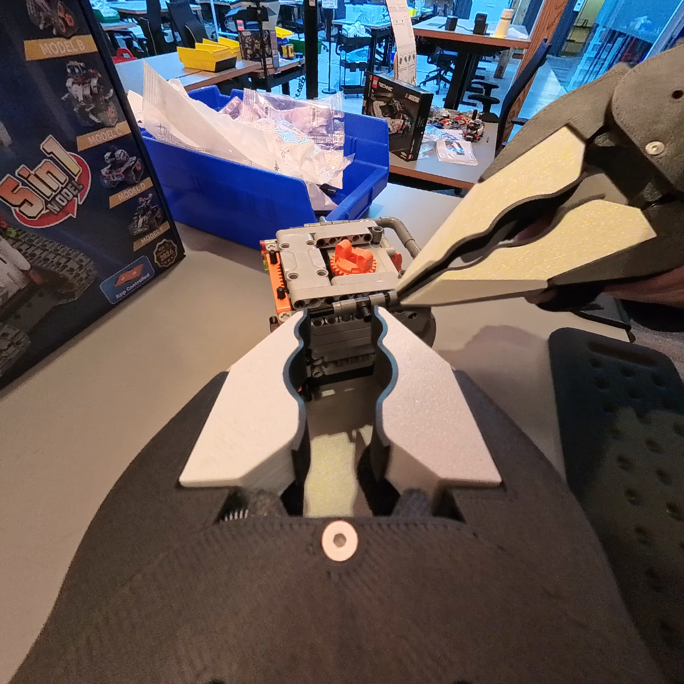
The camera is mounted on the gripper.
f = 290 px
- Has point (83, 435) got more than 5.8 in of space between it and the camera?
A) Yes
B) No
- A
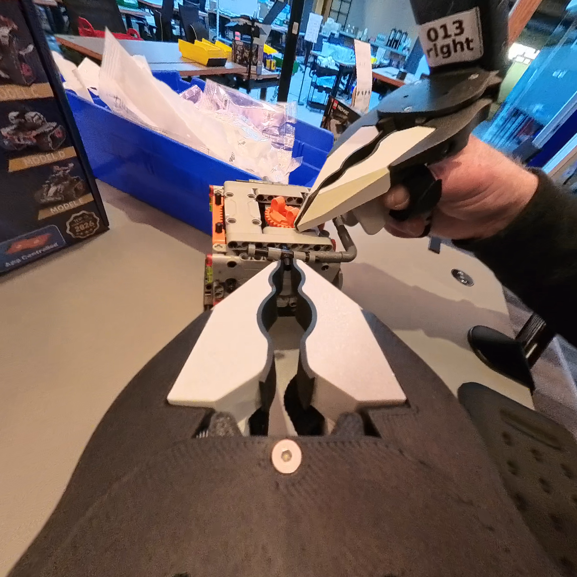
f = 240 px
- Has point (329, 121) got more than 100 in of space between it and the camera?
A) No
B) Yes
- A
